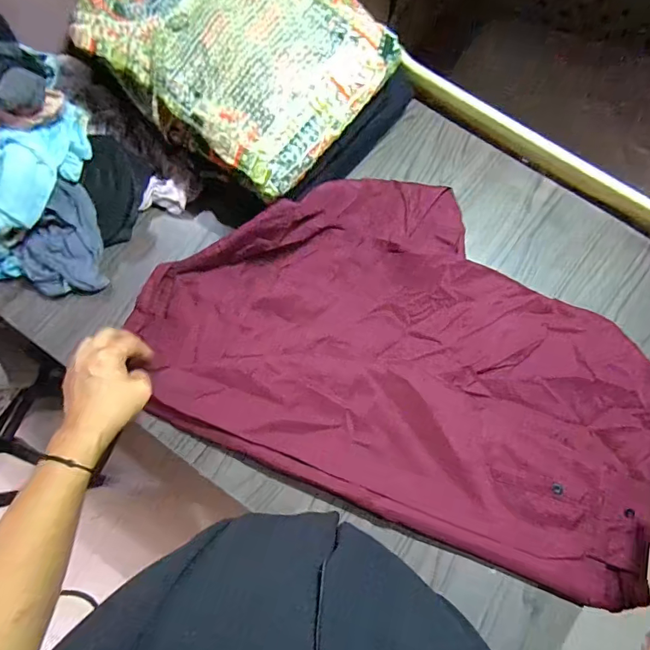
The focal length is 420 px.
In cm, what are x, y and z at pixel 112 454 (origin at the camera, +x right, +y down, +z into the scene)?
(-61.0, 37.6, 124.4)

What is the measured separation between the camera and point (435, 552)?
48.5cm

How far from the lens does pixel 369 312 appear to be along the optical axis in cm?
54.5

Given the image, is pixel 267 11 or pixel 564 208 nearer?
pixel 267 11

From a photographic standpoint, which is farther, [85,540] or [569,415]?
[85,540]

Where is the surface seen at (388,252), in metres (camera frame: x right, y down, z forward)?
(0.086, -0.094, 0.551)

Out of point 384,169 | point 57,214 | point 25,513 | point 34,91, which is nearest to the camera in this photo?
point 25,513

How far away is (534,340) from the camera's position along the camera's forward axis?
1.699 feet

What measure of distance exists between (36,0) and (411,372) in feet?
1.97

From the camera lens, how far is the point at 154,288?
557 millimetres

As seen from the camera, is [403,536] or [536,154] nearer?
[403,536]

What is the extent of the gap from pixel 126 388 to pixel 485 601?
0.47 metres

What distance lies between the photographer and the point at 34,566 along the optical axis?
351 mm

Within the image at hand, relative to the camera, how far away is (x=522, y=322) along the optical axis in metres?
0.52

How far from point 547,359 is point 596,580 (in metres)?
0.26

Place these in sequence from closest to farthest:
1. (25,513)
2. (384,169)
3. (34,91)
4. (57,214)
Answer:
1. (25,513)
2. (34,91)
3. (57,214)
4. (384,169)

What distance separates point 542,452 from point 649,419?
0.450 ft

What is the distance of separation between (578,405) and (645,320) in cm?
15.9

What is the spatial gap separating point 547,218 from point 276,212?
1.221ft

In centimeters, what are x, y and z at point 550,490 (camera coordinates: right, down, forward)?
(27.1, 19.8, 47.9)

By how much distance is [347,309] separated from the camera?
21.65 inches

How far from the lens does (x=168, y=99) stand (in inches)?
18.36

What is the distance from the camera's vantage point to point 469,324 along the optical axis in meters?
0.52
